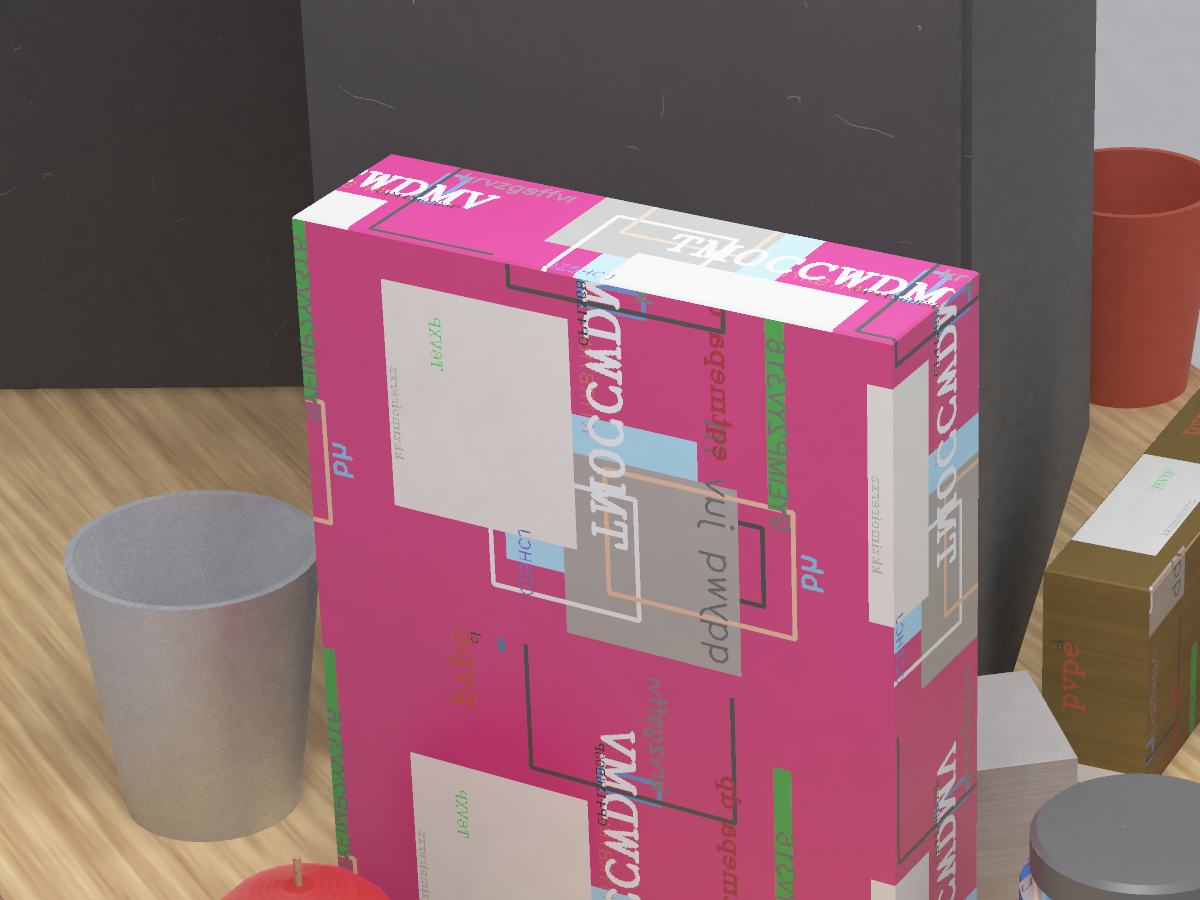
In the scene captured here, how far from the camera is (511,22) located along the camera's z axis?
1.43 m

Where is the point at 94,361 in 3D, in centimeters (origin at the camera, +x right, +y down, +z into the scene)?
(-21.5, -3.8, 185.3)

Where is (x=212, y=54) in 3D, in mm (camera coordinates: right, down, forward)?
(-159, -162, 1787)

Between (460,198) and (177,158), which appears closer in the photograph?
(460,198)

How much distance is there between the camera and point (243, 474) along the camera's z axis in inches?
70.28

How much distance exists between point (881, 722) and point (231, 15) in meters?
0.59

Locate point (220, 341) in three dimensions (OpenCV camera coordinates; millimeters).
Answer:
(-161, -46, 1845)

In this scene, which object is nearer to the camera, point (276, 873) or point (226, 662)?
point (276, 873)

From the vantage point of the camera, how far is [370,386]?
1357 millimetres

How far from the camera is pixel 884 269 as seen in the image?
4.244 ft

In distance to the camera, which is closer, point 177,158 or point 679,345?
point 679,345

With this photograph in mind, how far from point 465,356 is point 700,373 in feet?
0.27

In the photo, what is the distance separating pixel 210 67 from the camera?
1.79 meters

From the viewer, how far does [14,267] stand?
1.83 metres

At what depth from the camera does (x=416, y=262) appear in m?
1.33

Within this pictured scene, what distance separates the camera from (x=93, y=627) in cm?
149.5

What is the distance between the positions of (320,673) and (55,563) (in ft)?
0.48

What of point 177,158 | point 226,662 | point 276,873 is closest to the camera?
point 276,873

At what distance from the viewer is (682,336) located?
128.6 centimetres

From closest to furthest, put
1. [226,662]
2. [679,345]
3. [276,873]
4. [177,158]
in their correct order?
[679,345], [276,873], [226,662], [177,158]

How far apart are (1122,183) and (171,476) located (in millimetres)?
416

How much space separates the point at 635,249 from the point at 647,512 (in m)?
0.08

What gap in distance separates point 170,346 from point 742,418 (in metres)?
0.60
